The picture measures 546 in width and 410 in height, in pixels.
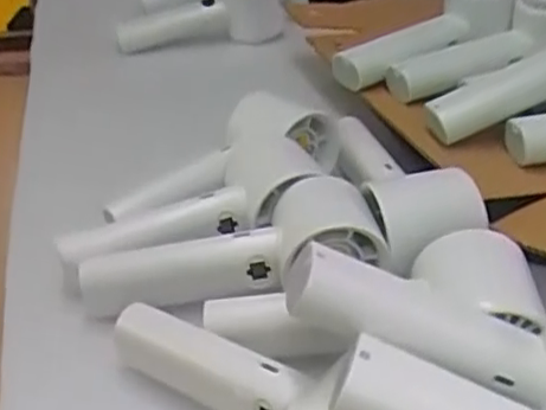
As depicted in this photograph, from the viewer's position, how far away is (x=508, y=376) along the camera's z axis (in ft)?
0.966

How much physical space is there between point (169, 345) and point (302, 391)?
7.6 centimetres

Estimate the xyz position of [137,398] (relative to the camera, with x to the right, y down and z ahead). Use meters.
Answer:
(-0.077, 0.110, 0.430)

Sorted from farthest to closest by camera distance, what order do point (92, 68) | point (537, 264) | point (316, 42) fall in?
point (92, 68), point (316, 42), point (537, 264)

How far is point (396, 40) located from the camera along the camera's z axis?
563 mm

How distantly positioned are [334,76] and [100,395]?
306 mm

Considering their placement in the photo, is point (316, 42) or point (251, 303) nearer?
point (251, 303)

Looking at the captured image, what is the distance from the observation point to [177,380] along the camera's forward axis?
351 millimetres

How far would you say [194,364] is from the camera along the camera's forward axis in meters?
0.341

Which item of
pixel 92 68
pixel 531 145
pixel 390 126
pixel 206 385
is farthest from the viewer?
pixel 92 68

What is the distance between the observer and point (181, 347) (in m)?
0.350

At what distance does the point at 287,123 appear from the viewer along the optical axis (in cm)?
49.3

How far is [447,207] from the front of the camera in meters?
0.425

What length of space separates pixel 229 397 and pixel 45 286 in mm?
157

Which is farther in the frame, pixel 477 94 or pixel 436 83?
pixel 436 83

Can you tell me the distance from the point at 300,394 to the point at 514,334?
0.297 ft

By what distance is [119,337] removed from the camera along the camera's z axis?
1.228 feet

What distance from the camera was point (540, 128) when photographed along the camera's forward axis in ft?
1.524

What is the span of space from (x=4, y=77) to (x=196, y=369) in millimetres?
1664

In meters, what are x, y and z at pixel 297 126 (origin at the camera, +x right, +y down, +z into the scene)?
(0.017, -0.052, 0.501)

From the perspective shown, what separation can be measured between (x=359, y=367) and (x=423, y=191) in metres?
0.179

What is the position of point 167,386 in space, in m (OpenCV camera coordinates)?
(-0.050, 0.086, 0.358)

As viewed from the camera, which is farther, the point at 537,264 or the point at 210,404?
the point at 537,264
